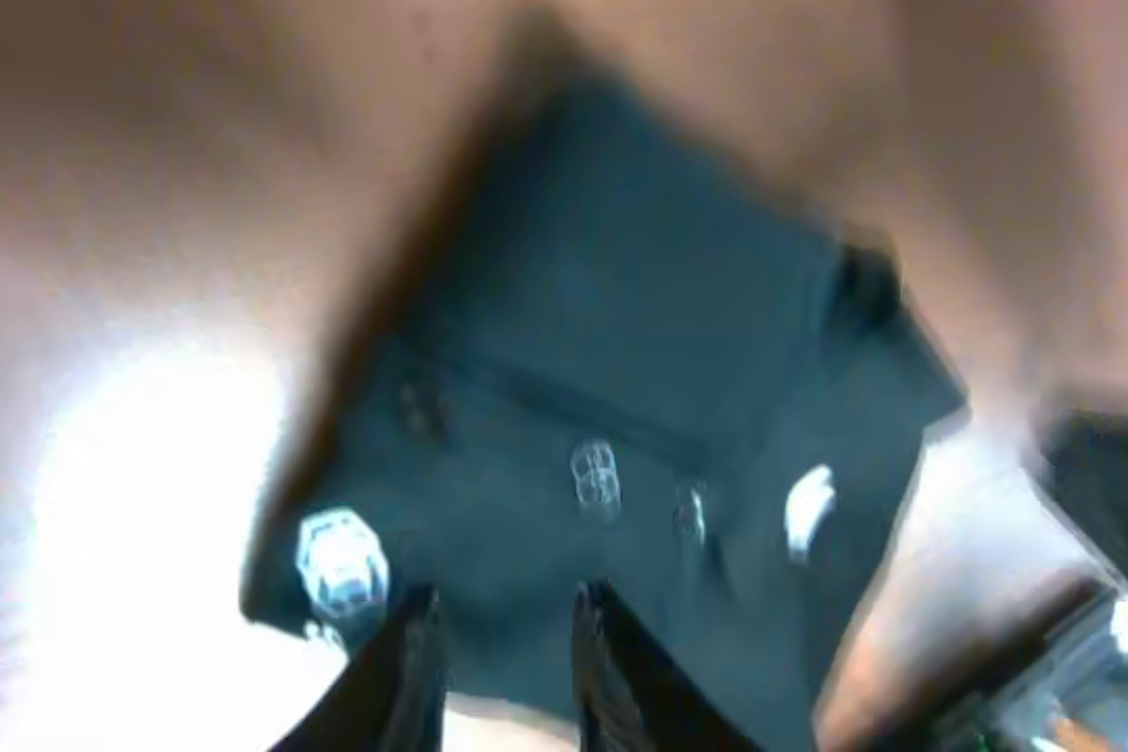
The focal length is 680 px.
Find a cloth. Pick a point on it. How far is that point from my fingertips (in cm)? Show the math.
Where the fingertips would meet: at (504, 617), depth ≈ 9.5 cm
Cloth: at (646, 356), depth ≈ 21.0 cm
Forward = object depth − fingertip depth = 21.0 − 9.5 = 11.5 cm
Right of the fingertips ≈ 4.2 cm
Down from the fingertips ≈ -4.0 cm
Straight-line distance = √(forward² + right² + down²) = √(11.5² + 4.2² + (-4.0)²) = 12.9 cm
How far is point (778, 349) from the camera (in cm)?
23.4
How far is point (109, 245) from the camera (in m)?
0.155
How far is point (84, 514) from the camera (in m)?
0.165
